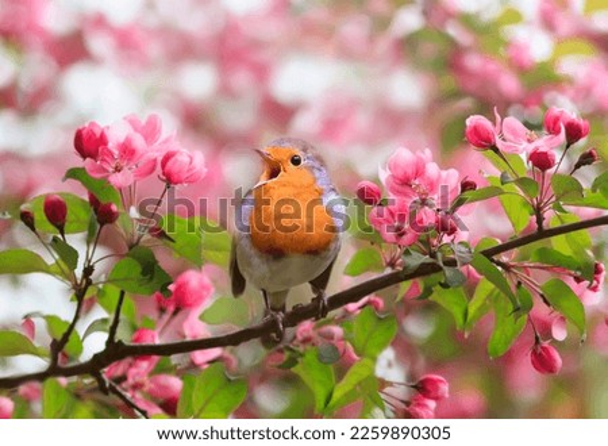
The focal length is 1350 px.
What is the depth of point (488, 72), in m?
1.035
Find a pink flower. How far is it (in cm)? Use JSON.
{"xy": [123, 161], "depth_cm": 73.2}
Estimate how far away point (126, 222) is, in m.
0.735
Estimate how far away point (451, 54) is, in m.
1.039
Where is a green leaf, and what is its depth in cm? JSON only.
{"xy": [504, 329], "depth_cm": 78.5}
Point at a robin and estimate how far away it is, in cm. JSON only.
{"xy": [287, 230], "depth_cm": 80.5}
